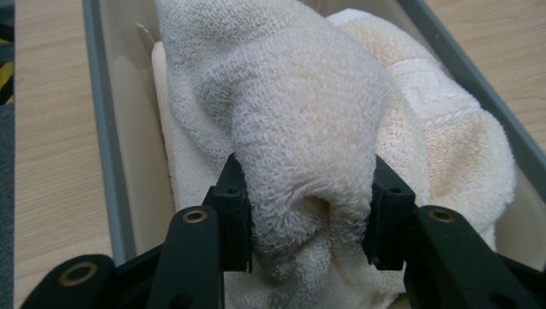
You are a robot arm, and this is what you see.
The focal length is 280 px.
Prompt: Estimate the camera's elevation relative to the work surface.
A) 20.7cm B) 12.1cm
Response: A

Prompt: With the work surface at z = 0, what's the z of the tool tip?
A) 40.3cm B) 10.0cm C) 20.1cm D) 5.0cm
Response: B

